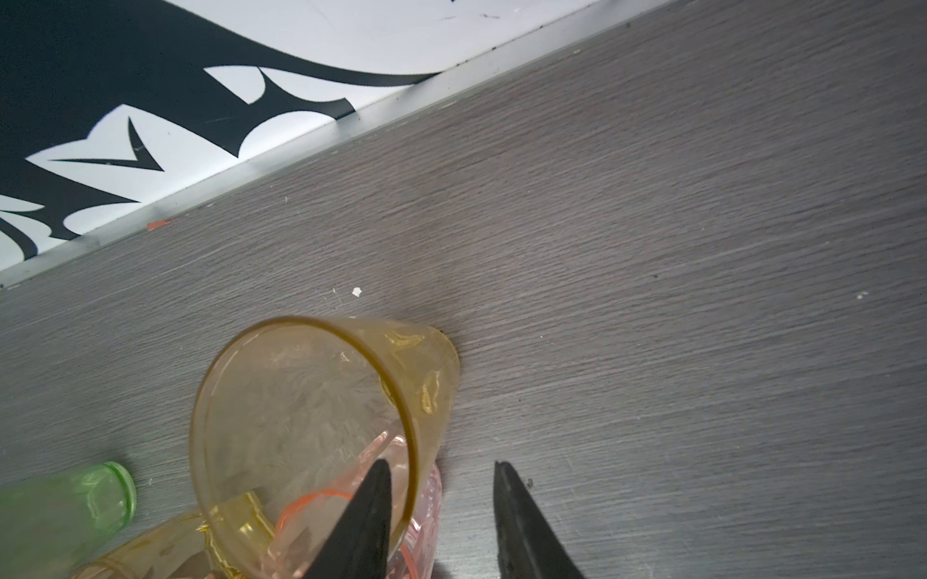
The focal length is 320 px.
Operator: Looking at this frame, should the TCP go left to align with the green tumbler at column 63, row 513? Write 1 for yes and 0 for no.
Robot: 1
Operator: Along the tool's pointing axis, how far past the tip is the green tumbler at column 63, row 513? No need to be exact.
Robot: About 4 inches.
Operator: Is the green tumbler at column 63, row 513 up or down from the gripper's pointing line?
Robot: Down.
